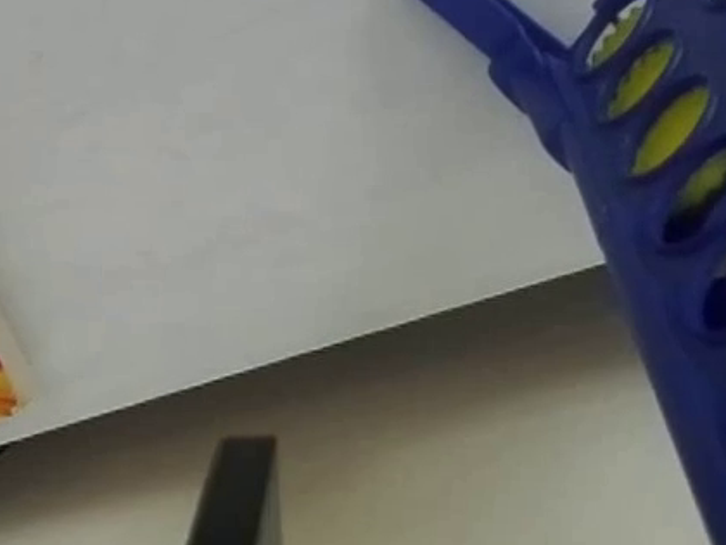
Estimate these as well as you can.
Say how much deeper the surface at (464, 262) sits than the surface at (645, 42).
(a) 19 cm
(b) 12 cm
-> (b)
Would you say the surface at (70, 108) sits under 60 cm away from the camera?
(a) Yes
(b) No
-> (a)
Range to the surface at (218, 130)?
(a) 60 cm
(b) 27 cm
(c) 40 cm
-> (c)
Camera-to-surface at (279, 116) range?
(a) 40 cm
(b) 70 cm
-> (a)
Quick one: depth of the surface at (386, 163)?
(a) 94 cm
(b) 62 cm
(c) 41 cm
(d) 27 cm
-> (c)
Depth of the surface at (647, 516) from the viewer?
(a) 14 cm
(b) 23 cm
(c) 40 cm
-> (c)
What is the distance between the surface at (645, 42) and the surface at (279, 116), measured point to point?
(a) 14 cm
(b) 10 cm
-> (a)
What's the distance between the surface at (464, 262) and the surface at (647, 516)?
(a) 10 cm
(b) 7 cm
(c) 16 cm
-> (a)
